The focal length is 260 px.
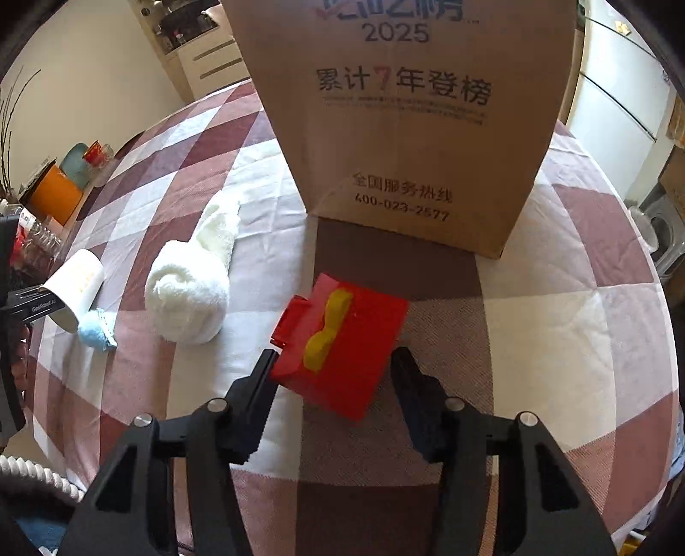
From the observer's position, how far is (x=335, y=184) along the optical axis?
0.148 metres

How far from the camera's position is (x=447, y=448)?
63mm

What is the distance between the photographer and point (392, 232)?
0.166 m

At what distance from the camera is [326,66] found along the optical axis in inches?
3.21

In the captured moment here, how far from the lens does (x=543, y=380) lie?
105 mm

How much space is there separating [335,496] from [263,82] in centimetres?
21.2

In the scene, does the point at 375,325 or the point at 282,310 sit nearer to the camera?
the point at 375,325

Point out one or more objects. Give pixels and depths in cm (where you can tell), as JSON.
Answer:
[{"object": "brown paper bag", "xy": [403, 124], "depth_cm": 9.6}, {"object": "checked worktop", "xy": [557, 325], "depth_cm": 11.5}, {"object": "small pale blue scrap", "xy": [96, 327]}]

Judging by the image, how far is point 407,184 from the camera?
0.412 ft

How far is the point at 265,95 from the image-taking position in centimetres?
10.4

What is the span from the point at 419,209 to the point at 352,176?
0.041m

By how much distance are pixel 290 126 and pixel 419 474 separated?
0.192 metres

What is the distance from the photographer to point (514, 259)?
0.139 metres

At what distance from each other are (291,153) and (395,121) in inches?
2.62

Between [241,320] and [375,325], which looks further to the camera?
[241,320]

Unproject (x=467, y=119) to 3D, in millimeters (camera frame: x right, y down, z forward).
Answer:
(52, -63, 80)

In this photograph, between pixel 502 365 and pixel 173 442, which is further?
pixel 502 365

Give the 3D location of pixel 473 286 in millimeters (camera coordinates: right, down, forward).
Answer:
(81, 4, 139)
